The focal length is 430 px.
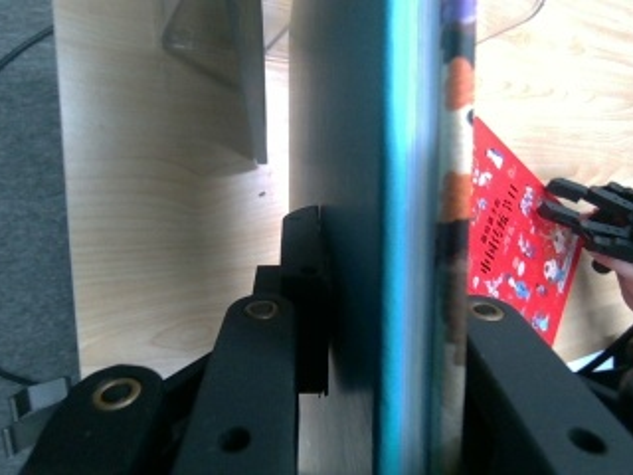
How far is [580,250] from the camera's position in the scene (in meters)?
0.565

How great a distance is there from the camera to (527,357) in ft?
0.211

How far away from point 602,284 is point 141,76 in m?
0.637

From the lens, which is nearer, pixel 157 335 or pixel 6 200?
pixel 157 335

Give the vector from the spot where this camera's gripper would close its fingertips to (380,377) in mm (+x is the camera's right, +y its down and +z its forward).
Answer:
(2, 12, -55)

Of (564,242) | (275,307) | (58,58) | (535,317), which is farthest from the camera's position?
(564,242)

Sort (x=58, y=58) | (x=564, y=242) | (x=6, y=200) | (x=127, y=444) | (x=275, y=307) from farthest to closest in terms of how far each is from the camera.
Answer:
1. (x=6, y=200)
2. (x=564, y=242)
3. (x=58, y=58)
4. (x=275, y=307)
5. (x=127, y=444)

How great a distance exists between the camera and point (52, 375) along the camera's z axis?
2.696 ft

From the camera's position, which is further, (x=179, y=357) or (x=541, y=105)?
(x=541, y=105)

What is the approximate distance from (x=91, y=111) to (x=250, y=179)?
0.399ft

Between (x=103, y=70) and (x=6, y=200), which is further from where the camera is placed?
(x=6, y=200)

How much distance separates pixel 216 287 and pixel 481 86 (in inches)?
14.74

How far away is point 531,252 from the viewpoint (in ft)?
1.674

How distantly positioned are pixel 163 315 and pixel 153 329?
1.2 centimetres

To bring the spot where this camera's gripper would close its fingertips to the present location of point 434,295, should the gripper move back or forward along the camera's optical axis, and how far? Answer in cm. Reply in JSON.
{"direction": "back", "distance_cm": 5.6}

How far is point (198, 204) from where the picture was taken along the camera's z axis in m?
0.321

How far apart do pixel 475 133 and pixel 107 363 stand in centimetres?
41.2

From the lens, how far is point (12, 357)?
2.584 feet

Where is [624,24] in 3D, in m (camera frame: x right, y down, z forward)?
(0.461, -0.320, 0.655)

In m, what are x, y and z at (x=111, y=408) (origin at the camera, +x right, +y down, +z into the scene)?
(-0.027, 0.023, 0.056)

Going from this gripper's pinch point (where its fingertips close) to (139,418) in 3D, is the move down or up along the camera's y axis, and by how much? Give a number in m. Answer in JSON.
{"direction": "down", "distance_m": 0.017}

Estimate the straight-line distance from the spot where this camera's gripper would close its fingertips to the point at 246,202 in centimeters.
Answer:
23.9

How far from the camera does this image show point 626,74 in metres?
0.657

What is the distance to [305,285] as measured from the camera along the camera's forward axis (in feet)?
0.275

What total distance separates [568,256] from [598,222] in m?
0.061

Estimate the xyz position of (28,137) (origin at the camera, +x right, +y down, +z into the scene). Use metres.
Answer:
(-0.557, -0.194, 0.802)

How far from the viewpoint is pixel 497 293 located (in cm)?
47.6
